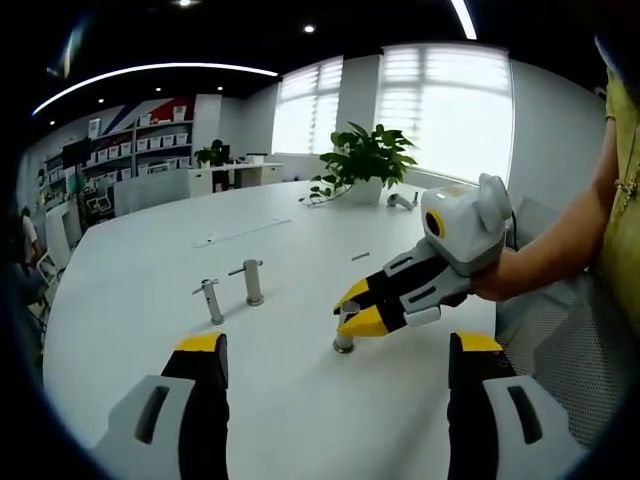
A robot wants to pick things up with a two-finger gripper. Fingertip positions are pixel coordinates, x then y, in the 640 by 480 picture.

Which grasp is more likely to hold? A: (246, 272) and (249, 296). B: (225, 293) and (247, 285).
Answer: A

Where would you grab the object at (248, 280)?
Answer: [[228, 294], [264, 273]]

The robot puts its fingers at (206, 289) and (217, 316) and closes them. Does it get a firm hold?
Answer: Yes

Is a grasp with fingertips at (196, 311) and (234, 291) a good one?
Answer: No

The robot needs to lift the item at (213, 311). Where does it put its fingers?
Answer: [[202, 314], [220, 291]]

